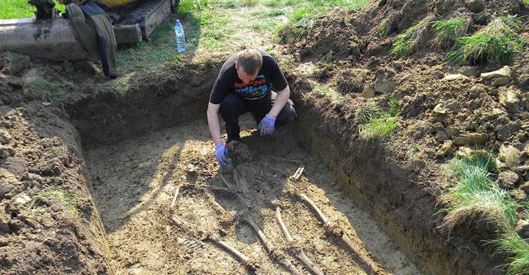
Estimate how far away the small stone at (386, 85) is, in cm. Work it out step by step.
Edge pixels: (373, 88), (395, 83)
Real size ≈ 27.3 cm
Apparent size = √((395 − 373)² + (88 − 83)²) = 23 px
Focal length ≈ 410 px
Depth = focal length × real size / apparent size = 410 × 27.3 / 23 = 486.7 cm
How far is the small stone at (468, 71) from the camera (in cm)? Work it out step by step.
Edge pixels: (458, 70), (479, 72)
Real size ≈ 23.6 cm
Apparent size = √((479 − 458)² + (72 − 70)²) = 21 px
Depth = focal length × real size / apparent size = 410 × 23.6 / 21 = 460.8 cm
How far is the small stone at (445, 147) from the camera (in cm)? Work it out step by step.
Edge pixels: (451, 140), (439, 157)
Real size ≈ 20.6 cm
Apparent size = √((451 − 439)² + (157 − 140)²) = 21 px
Depth = focal length × real size / apparent size = 410 × 20.6 / 21 = 402.2 cm
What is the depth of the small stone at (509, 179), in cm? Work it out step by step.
Edge pixels: (496, 179), (519, 179)
Real size ≈ 20.0 cm
Apparent size = 519 − 496 = 23 px
Depth = focal length × real size / apparent size = 410 × 20.0 / 23 = 356.5 cm
